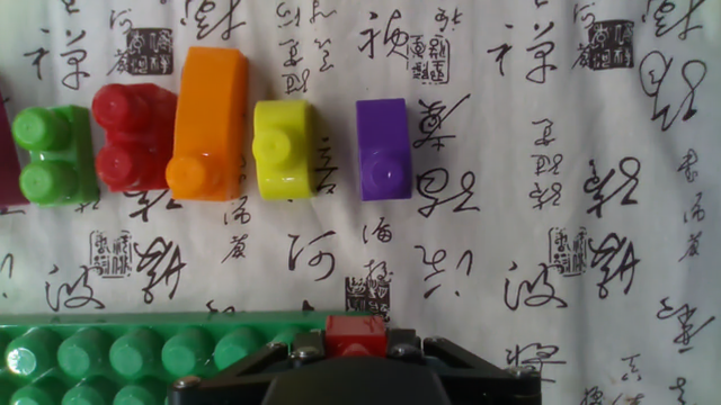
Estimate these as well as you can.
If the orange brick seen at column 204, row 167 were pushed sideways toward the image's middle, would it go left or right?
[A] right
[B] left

[A]

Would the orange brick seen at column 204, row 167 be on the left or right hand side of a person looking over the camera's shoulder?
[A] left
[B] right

[A]

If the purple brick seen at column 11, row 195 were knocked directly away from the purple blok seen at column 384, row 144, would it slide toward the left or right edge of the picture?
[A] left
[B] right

[A]

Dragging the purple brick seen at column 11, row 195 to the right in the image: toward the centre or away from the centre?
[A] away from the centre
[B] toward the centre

[B]

